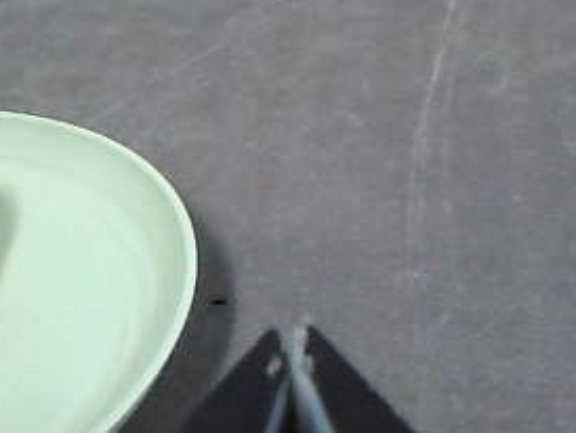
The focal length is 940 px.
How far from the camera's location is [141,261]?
12.36 inches

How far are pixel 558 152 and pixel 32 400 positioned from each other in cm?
22.3

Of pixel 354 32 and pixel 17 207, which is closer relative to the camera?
pixel 17 207

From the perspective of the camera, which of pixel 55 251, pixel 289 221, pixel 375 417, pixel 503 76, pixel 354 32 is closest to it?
pixel 375 417

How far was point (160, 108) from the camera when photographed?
40.9 centimetres

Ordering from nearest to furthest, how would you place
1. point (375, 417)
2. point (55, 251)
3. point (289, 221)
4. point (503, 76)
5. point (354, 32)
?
point (375, 417)
point (55, 251)
point (289, 221)
point (503, 76)
point (354, 32)

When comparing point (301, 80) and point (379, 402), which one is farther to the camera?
point (301, 80)

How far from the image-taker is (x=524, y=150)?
1.246 feet

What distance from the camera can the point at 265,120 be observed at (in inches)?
15.76

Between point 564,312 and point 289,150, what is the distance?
0.13 meters

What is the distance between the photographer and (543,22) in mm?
472

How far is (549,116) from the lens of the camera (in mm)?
400

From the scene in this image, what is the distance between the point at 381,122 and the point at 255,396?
0.981 feet

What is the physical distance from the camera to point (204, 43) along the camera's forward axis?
1.502 ft

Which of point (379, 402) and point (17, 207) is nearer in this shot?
point (379, 402)

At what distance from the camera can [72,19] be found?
0.48 meters

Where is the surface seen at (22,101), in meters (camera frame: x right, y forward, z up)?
(-0.117, 0.416, 0.051)

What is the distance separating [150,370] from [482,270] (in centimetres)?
12.7

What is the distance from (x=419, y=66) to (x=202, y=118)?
107mm

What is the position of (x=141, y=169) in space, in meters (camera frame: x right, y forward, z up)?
(-0.051, 0.328, 0.016)

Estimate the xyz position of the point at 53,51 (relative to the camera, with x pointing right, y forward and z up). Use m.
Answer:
(-0.113, 0.454, 0.080)

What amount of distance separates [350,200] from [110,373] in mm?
118

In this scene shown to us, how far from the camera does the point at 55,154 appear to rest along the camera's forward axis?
1.144 feet
